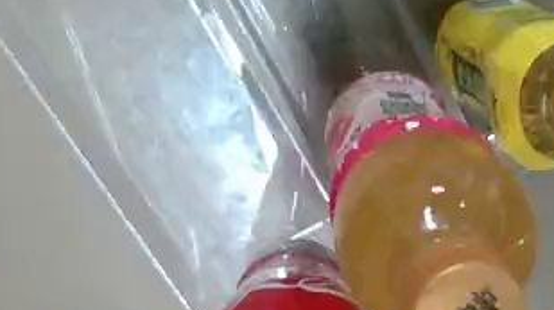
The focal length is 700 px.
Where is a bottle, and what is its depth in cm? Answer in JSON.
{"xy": [436, 239], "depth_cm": 19.3}
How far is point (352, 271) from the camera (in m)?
0.216
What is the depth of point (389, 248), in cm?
20.3
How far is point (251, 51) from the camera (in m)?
0.441
